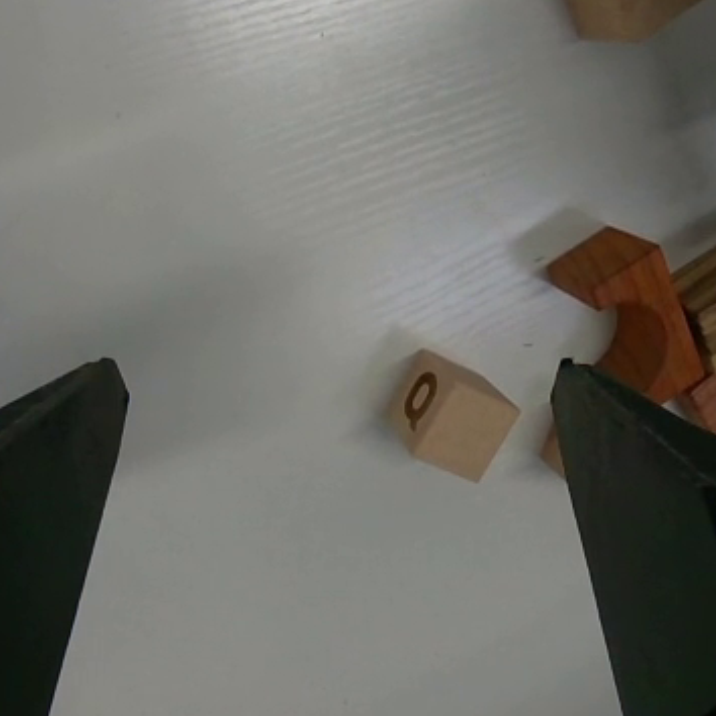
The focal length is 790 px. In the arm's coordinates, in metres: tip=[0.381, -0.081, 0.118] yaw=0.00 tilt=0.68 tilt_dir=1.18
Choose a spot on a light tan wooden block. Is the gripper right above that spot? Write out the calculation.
Light tan wooden block: pixel (450, 413)
Where the gripper would land: (243, 259)
Gap right in the picture: about 0.062 m
Gap up in the picture: about -0.051 m
Picture right, in the arm's axes = (cos(yaw), sin(yaw)) = (cos(0.00), sin(0.00)) = (1.000, 0.000)
Picture up, in the arm's axes = (-sin(yaw), cos(yaw)) = (0.000, 1.000)
Move = gap right * picture right + gap up * picture up = 0.062 * (1.000, 0.000) + (-0.051) * (0.000, 1.000) = (0.062, -0.051) m
Target = tip + move = (0.381, -0.081) + (0.062, -0.051) = (0.443, -0.132) m
Length of the move = sqrt(0.062^2 + (-0.051)^2) = 0.080 m
Lined up (within 0.02 m)? 0.080 >= 0.02, so no
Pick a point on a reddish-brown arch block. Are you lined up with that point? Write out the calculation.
Reddish-brown arch block: pixel (615, 270)
Where the gripper would land: (243, 259)
Gap right in the picture: about 0.122 m
Gap up in the picture: about -0.008 m
Picture right, in the arm's axes = (cos(yaw), sin(yaw)) = (cos(0.00), sin(0.00)) = (1.000, 0.000)
Picture up, in the arm's axes = (-sin(yaw), cos(yaw)) = (0.000, 1.000)
Move = gap right * picture right + gap up * picture up = 0.122 * (1.000, 0.000) + (-0.008) * (0.000, 1.000) = (0.122, -0.008) m
Target = tip + move = (0.381, -0.081) + (0.122, -0.008) = (0.503, -0.089) m
Length of the move = sqrt(0.122^2 + (-0.008)^2) = 0.122 m
Lined up (within 0.02 m)? 0.122 >= 0.02, so no
